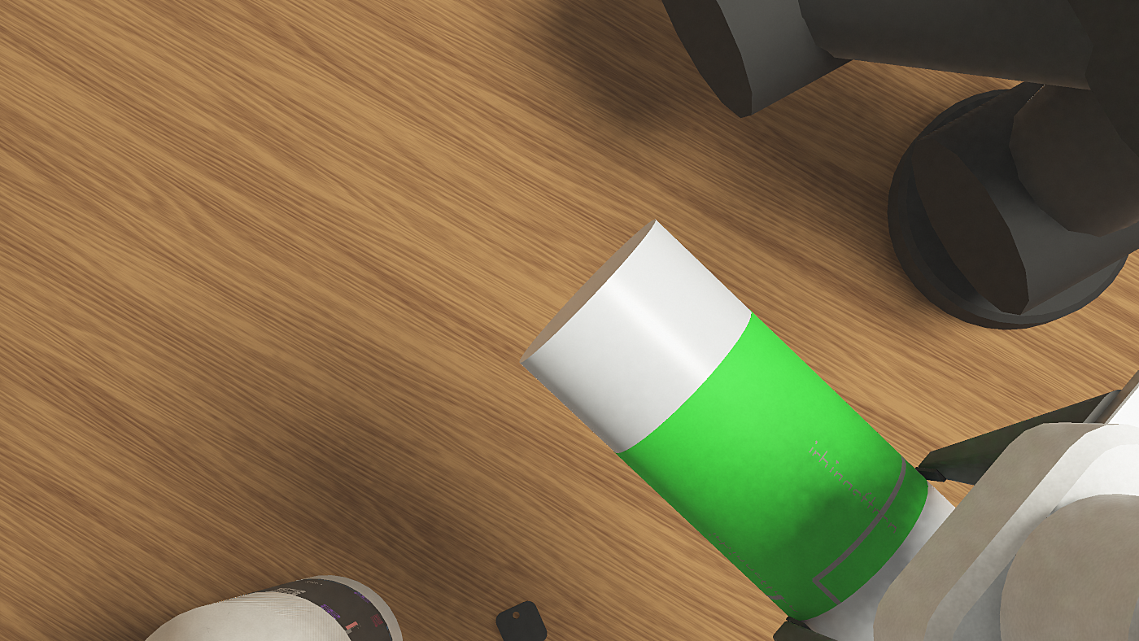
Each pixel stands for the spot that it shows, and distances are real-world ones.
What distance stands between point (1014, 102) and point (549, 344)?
386 millimetres

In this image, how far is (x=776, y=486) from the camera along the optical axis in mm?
415

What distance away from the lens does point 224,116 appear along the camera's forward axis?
846 mm

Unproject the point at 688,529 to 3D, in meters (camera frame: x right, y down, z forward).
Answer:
(0.067, 0.118, 0.814)

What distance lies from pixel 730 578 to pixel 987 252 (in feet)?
0.762

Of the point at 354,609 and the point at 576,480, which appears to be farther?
the point at 576,480

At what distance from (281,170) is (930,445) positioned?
40.6 cm

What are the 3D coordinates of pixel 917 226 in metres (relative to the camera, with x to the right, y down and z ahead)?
(0.193, -0.052, 0.800)

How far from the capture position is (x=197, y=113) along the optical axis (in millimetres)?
846

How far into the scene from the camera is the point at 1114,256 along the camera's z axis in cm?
71.4

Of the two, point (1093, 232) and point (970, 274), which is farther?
point (970, 274)

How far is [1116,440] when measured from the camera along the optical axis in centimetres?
30.5

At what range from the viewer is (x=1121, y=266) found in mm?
799

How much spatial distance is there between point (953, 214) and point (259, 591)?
0.391 metres

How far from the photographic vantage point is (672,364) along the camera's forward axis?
41.1cm

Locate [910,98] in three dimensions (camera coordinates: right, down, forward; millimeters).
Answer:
(200, -130, 845)

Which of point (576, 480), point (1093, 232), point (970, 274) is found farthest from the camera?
point (576, 480)

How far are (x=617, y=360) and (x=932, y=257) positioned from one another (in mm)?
432

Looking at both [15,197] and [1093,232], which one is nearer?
[1093,232]

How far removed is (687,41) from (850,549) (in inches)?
14.16

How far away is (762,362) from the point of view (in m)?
0.419

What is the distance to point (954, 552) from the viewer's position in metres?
0.313

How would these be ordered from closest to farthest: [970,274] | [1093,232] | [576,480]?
[1093,232]
[970,274]
[576,480]
